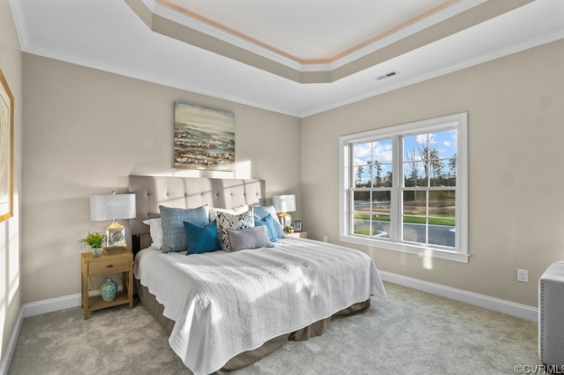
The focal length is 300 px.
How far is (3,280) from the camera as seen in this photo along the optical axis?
2028mm

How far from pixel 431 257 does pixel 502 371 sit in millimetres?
1621

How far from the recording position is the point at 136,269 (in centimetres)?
314

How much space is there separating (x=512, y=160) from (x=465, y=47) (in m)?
1.21

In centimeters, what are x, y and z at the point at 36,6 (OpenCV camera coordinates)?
(-193, -142, 234)

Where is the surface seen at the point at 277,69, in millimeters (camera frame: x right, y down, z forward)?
(-49, -1429, 3600)

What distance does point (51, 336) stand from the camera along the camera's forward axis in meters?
2.49

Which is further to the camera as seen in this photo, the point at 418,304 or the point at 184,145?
the point at 184,145

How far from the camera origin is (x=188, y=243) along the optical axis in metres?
2.99

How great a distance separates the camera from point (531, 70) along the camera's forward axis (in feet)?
9.30

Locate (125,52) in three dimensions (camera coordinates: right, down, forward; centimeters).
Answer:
(-160, -137, 304)

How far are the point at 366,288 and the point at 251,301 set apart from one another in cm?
135

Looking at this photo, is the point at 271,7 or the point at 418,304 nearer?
the point at 271,7

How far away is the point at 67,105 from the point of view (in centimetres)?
308

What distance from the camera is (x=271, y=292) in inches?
86.2

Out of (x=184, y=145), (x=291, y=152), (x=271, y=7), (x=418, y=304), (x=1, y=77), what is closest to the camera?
(x=1, y=77)

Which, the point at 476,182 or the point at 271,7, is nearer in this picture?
the point at 271,7

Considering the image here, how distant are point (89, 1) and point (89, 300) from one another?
2761 mm

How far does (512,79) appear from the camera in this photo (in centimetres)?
295

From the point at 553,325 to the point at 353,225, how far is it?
8.93 ft

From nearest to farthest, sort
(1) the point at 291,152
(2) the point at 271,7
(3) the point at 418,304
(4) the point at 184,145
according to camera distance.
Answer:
(2) the point at 271,7
(3) the point at 418,304
(4) the point at 184,145
(1) the point at 291,152

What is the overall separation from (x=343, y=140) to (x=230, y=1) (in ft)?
8.44

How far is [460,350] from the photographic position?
229cm
